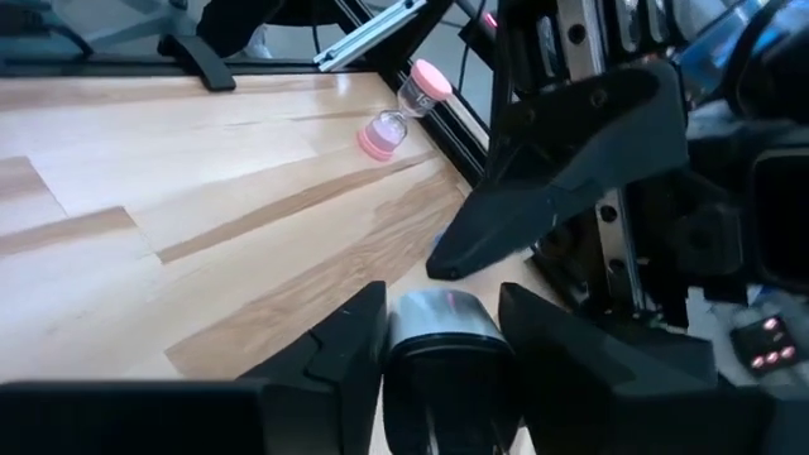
The silvery cylinder has a depth from the camera of 8.8 cm.
To line the gripper up with the silvery cylinder, it needs to move 0.3 cm left.
